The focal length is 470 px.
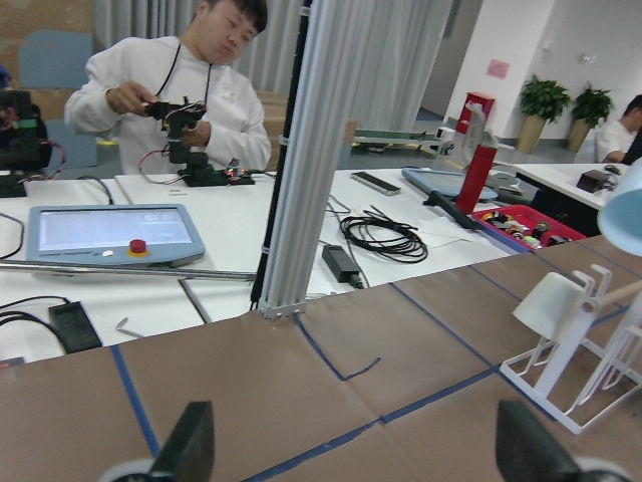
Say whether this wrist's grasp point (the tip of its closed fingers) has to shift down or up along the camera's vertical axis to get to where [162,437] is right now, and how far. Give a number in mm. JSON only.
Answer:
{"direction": "down", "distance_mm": 135}

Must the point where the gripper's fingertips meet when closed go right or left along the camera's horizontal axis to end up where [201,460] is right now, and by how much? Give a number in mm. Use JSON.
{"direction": "left", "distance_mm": 47}

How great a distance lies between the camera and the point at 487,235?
115.9 cm

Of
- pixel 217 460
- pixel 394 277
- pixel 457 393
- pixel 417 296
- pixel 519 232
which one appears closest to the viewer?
pixel 217 460

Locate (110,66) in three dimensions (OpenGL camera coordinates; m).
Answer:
(-0.498, 0.412, -1.087)

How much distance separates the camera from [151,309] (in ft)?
2.20

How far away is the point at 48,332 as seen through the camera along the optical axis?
0.56 meters

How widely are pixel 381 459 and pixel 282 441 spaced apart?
0.356ft

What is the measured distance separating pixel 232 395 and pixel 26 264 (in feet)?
1.30

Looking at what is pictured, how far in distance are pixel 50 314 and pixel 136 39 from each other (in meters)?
0.78

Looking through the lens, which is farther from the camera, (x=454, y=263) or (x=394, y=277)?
(x=454, y=263)

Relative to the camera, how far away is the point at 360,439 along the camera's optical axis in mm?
512

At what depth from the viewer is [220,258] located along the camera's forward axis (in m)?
0.86

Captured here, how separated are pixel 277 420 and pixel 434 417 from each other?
19.3 cm

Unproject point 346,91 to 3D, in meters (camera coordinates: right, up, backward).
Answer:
(0.027, 0.175, -0.540)

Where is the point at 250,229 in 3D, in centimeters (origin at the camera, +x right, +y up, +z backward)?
(-15.1, 2.8, -95.7)

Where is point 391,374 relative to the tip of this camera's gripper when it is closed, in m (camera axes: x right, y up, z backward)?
(0.076, -0.113, -0.444)

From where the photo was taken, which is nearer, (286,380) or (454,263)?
(286,380)

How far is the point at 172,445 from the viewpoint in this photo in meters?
0.12

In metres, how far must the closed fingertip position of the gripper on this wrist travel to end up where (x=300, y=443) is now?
0.37

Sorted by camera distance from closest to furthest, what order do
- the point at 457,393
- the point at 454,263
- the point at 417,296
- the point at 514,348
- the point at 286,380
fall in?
the point at 286,380
the point at 457,393
the point at 514,348
the point at 417,296
the point at 454,263

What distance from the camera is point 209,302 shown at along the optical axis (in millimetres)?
717

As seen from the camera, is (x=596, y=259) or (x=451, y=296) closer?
(x=451, y=296)

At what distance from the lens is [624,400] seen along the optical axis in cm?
66.7

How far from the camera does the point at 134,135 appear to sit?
111.0 cm

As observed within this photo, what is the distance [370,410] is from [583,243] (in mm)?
813

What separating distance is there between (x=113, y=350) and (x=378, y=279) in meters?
0.51
